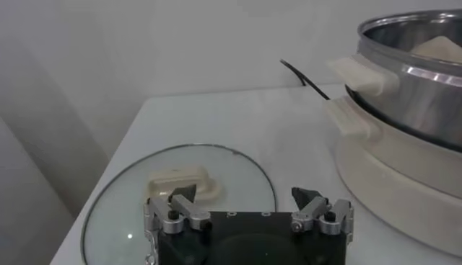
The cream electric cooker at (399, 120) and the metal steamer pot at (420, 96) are 3.4 cm apart.
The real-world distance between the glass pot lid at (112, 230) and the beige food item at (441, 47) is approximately 52.3 cm.
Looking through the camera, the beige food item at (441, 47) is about 32.3 cm away.
